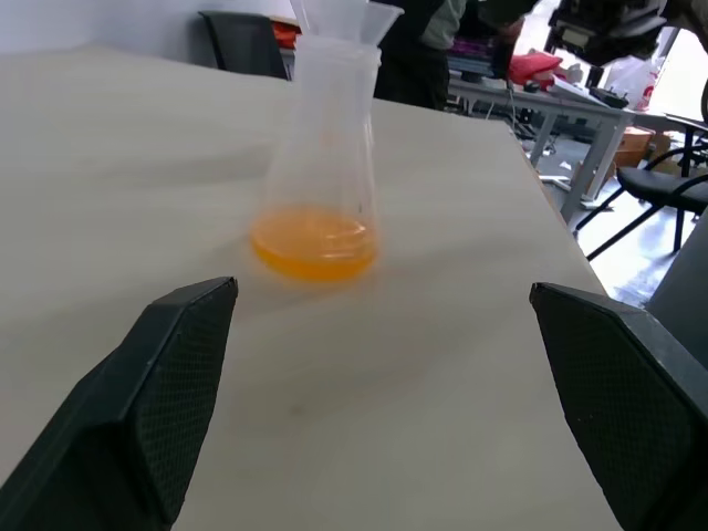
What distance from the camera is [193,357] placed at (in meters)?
0.074

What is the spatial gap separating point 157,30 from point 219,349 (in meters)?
0.985

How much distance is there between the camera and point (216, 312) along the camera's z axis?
0.089m

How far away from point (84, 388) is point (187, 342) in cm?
1.6

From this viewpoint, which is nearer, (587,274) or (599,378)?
(599,378)

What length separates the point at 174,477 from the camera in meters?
0.066

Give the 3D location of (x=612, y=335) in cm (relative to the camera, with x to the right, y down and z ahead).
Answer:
(4.3, 1.2, 7.2)

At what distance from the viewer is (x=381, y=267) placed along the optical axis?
29.1 cm

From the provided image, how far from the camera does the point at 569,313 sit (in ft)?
0.286

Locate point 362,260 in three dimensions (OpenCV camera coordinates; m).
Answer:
(0.004, -0.004, 0.273)

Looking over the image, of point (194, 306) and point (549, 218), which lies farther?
point (549, 218)

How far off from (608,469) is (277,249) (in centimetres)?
21.1

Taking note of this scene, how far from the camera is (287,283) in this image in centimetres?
25.9

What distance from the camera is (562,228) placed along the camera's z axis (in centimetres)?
41.8

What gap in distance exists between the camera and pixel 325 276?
26.4 centimetres

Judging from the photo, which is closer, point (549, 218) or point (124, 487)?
point (124, 487)

